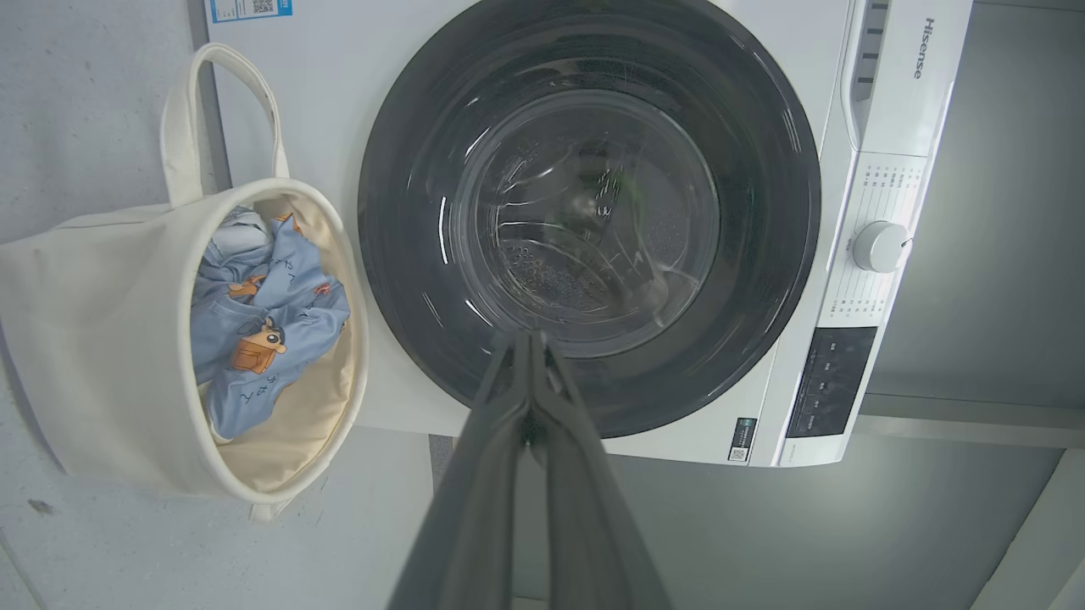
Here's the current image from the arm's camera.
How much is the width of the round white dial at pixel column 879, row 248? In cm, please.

5.8 cm

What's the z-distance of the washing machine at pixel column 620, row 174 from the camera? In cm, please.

49.4 cm

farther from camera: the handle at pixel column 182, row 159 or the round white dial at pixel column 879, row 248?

The round white dial

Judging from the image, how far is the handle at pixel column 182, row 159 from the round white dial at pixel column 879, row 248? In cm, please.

65.8 cm

